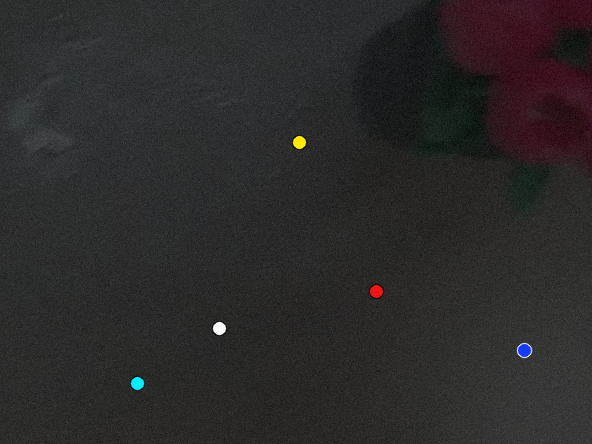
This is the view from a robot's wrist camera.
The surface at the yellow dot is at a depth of 526 mm.
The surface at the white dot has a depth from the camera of 544 mm.
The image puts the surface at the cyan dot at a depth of 545 mm.
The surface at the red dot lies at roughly 549 mm from the camera.
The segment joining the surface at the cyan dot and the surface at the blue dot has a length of 332 mm.
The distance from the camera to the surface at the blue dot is 566 mm.
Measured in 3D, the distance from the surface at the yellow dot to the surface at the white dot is 165 mm.
